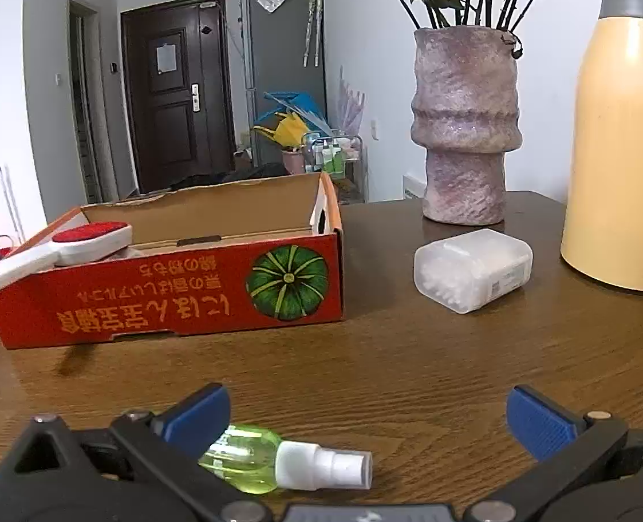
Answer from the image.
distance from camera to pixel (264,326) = 0.32m.
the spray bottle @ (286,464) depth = 0.17m.
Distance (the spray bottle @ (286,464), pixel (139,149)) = 4.95m.
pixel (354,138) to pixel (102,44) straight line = 3.25m.
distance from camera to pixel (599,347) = 0.26m.
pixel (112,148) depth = 3.89m.
